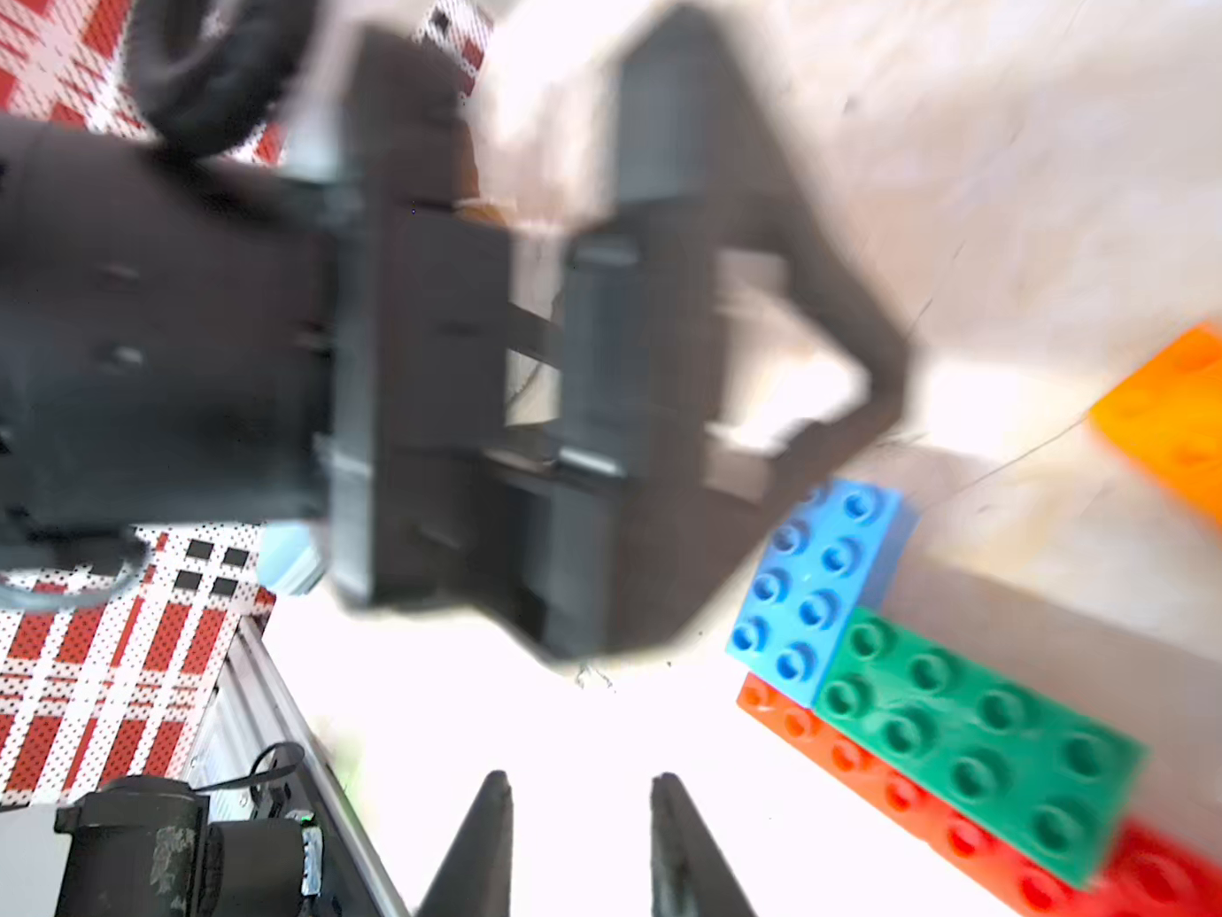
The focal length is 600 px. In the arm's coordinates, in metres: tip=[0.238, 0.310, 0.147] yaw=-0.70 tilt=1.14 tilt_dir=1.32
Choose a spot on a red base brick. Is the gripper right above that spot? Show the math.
Red base brick: pixel (1150, 907)
Spot straight below the gripper: (883, 820)
Error right in the picture ≈ 0.058 m
Error up in the picture ≈ -0.016 m
Picture right, in the arm's axes = (cos(yaw), sin(yaw)) = (cos(-0.70), sin(-0.70)) = (0.765, -0.644)
Picture up, in the arm's axes = (-sin(yaw), cos(yaw)) = (0.644, 0.765)
Move = error right × picture right + error up × picture up = 0.058 × (0.765, -0.644) + (-0.016) × (0.644, 0.765) = (0.034, -0.050) m
Target = tip + move = (0.238, 0.310) + (0.034, -0.050) = (0.272, 0.260) m
Distance to move = √(0.034² + (-0.050)²) = 0.060 m
Lined up (within 0.02 m)? 0.060 ≥ 0.02, so no
